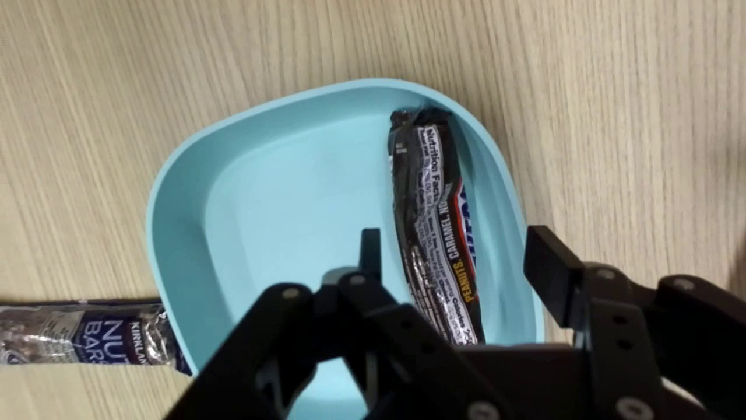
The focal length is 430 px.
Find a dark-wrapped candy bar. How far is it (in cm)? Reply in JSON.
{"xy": [430, 215], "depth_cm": 18.7}
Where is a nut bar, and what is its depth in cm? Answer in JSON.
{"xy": [88, 335], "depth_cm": 25.8}
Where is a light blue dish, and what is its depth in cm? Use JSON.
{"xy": [291, 192], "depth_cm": 23.9}
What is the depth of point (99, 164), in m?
0.255
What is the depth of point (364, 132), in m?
0.225
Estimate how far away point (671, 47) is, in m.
0.196
